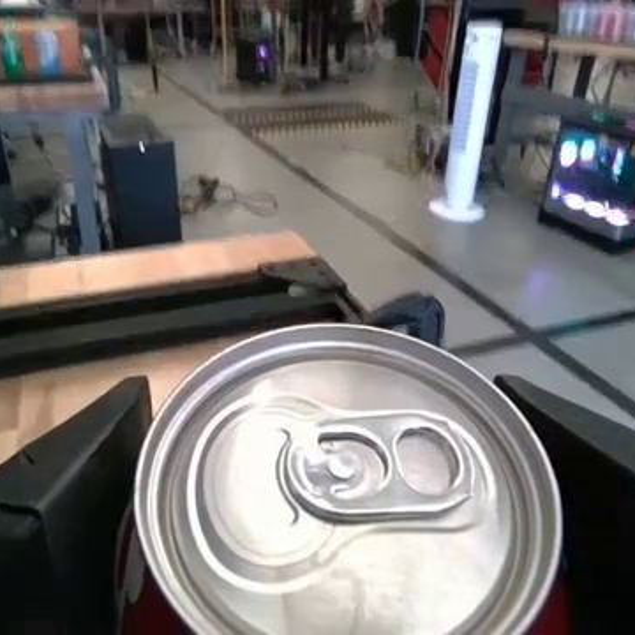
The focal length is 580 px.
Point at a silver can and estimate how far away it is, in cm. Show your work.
Position in the image: (346, 501)
Edge pixels: (136, 479), (554, 479)
Size in the image = 554 − 136 = 418 px
Actual size ≈ 5.4 cm
Depth = focal length × actual size ÷ size in the image = 580 × 5.4 ÷ 418 = 7.5 cm
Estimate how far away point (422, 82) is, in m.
5.242
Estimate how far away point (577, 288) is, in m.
2.281
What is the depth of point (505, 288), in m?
2.279
